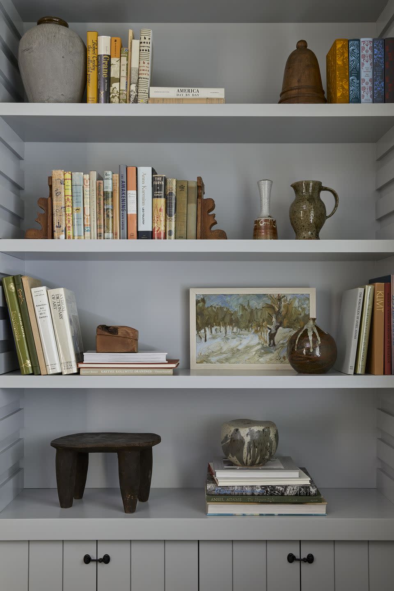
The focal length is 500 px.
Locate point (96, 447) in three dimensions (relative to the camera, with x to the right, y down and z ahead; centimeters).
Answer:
(-31, 47, 156)

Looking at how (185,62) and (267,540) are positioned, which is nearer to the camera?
(267,540)

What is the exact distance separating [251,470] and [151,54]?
4.44 feet

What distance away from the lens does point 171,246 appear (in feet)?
5.07

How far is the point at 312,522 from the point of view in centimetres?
149

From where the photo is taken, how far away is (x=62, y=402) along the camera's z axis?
181cm

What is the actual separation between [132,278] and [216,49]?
0.90 metres

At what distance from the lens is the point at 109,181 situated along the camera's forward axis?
158cm

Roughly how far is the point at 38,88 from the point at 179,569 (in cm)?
155

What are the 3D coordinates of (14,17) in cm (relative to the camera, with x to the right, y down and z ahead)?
(-63, -96, 174)

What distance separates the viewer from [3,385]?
1530mm

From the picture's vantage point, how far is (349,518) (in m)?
1.50

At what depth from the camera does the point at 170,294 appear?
1.82m

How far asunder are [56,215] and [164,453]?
910 millimetres

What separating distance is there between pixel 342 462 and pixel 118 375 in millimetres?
879

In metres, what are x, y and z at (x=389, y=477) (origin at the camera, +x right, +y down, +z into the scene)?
(0.64, 0.61, 1.68)

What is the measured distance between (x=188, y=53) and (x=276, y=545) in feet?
5.56

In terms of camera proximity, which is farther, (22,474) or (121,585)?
(22,474)

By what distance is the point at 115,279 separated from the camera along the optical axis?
1825 mm

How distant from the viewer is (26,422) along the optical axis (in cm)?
181
